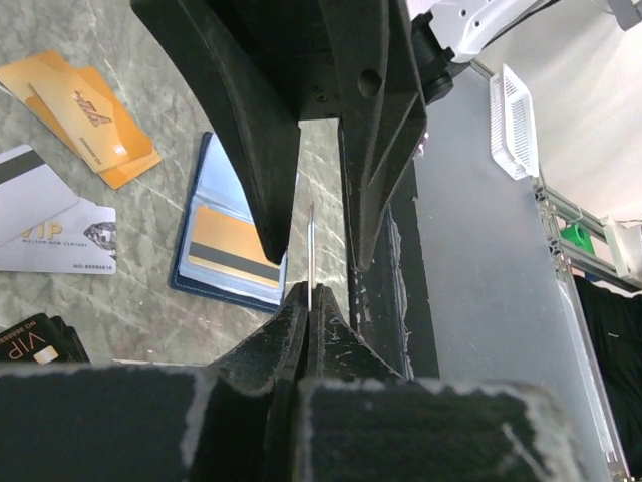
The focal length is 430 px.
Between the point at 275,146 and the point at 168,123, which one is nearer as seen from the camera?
the point at 275,146

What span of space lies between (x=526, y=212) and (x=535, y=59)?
1.961 feet

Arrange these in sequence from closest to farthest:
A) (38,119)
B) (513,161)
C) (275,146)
(275,146)
(38,119)
(513,161)

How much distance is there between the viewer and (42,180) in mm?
315

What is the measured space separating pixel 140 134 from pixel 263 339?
0.334 meters

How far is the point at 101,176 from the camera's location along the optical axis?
0.342 m

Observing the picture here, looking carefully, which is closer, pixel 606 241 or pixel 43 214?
pixel 43 214

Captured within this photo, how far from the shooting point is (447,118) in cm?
74.8

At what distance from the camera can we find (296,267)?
43.0 cm

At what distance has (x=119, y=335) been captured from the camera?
1.018ft

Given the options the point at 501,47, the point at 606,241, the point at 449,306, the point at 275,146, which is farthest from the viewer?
the point at 501,47

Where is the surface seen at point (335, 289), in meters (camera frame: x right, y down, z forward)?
(0.015, 0.050, 0.450)

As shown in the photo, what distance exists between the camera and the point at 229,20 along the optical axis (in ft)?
0.529

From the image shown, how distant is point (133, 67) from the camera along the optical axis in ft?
1.311

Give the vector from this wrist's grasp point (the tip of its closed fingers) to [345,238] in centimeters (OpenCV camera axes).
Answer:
(3.0, -2.1, 33.6)

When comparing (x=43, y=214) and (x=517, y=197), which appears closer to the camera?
(x=43, y=214)

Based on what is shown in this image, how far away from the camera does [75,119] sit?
34.5 cm

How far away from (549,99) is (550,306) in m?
0.880

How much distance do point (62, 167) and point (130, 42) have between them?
15.2cm

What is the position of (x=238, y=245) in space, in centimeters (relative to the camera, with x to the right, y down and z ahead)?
(-7.2, 0.4, 38.4)

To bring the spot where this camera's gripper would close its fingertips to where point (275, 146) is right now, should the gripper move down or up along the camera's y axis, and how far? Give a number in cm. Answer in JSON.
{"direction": "up", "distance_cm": 6.1}

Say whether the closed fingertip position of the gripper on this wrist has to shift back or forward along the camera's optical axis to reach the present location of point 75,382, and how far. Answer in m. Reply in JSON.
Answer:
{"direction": "back", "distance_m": 0.115}

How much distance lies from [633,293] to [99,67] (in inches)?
47.30

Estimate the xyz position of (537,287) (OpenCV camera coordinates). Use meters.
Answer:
(0.371, 0.080, 0.729)

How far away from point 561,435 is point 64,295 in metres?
0.331

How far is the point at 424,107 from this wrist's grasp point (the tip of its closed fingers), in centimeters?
10.3

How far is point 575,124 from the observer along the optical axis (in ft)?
4.770
